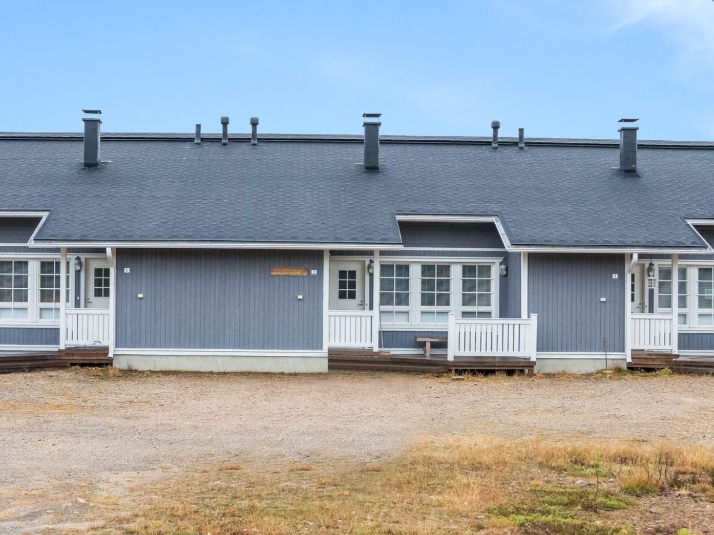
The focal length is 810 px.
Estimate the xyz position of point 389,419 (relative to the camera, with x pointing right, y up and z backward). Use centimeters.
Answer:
(47, -222, -1187)

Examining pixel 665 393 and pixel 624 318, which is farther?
pixel 624 318

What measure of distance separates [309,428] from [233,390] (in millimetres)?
4626

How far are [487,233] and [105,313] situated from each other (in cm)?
914

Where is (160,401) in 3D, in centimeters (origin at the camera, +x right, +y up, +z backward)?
(-337, -228, -1373)

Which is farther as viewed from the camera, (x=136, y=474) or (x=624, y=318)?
(x=624, y=318)

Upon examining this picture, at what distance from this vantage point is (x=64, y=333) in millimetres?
18035

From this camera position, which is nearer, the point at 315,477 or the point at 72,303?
the point at 315,477

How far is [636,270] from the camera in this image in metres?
19.9

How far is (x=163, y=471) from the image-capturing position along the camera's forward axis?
789cm

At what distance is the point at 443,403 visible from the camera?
13.6 meters

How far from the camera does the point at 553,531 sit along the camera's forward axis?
5.88m

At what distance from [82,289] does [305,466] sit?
12544 millimetres

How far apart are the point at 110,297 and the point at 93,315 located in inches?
22.3

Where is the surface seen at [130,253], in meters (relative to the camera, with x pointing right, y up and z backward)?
(-5.13, 0.31, -18.29)

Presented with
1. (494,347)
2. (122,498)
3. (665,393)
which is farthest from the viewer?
(494,347)

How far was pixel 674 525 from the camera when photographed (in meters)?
6.18

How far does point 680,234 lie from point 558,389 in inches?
227

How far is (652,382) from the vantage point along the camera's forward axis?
16768mm

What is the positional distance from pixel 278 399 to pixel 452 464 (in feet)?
20.7

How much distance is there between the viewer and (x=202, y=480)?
24.4 feet

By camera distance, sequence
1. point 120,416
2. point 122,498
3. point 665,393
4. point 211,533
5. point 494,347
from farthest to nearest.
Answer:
point 494,347 → point 665,393 → point 120,416 → point 122,498 → point 211,533

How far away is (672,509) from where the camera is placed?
669cm
